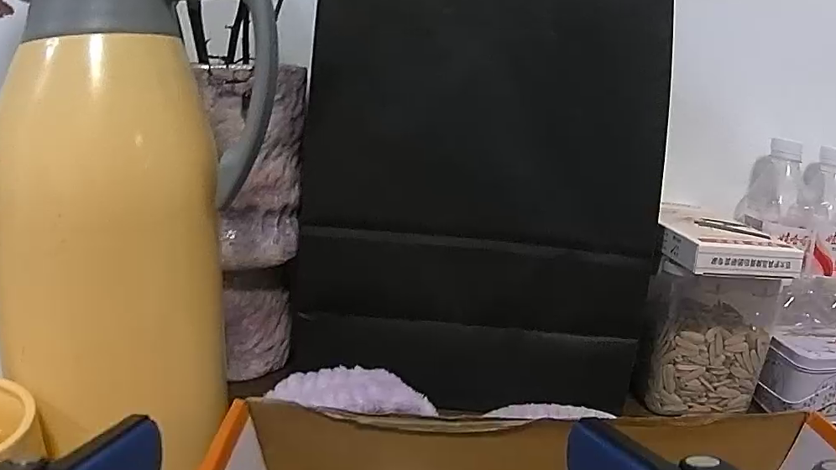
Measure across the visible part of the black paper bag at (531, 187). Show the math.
Actual size ~ 25.2 cm
Edges: (300, 170), (659, 197)
Size in the image = sqrt((659 - 300)**2 + (197 - 170)**2) = 360 px
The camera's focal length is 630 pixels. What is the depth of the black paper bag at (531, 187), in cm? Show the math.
Depth = focal length * actual size / size in the image = 630 * 25.2 / 360 = 44.1 cm
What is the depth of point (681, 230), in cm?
39.5
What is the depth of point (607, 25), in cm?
37.5
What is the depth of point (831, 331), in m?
0.450
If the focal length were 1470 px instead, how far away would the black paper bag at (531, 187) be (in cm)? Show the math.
Depth = focal length * actual size / size in the image = 1470 * 25.2 / 360 = 102.9 cm
